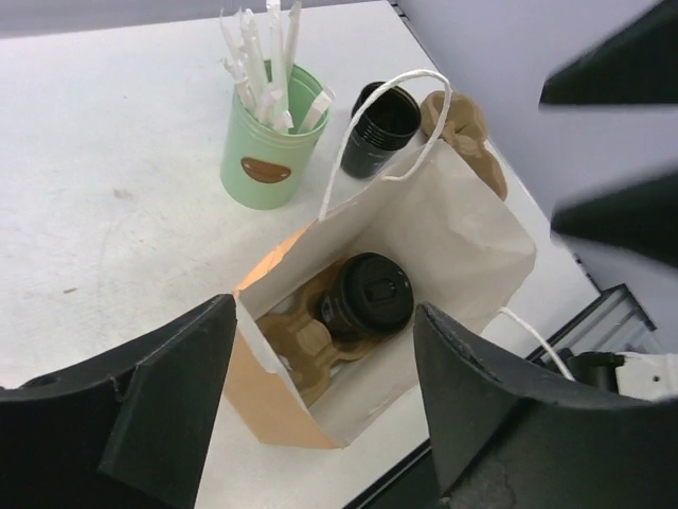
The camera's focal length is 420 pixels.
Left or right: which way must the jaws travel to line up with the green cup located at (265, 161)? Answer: left
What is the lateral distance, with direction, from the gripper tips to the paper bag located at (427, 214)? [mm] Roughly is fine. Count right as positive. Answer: 83
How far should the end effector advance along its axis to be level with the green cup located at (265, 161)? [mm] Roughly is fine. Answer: 295
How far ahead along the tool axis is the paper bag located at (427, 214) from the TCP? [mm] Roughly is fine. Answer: 188
